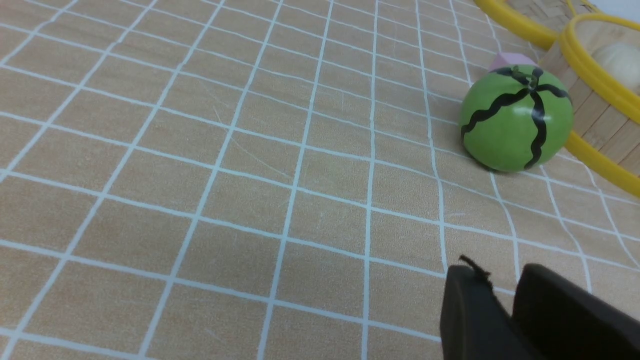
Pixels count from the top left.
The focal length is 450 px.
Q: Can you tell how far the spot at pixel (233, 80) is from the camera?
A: 13.1 inches
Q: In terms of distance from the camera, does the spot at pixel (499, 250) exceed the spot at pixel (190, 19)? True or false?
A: False
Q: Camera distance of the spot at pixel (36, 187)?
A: 8.9 inches
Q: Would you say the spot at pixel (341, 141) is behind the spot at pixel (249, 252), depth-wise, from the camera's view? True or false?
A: True
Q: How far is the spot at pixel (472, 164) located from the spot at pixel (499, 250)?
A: 3.1 inches
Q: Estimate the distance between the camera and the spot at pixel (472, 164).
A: 13.4 inches
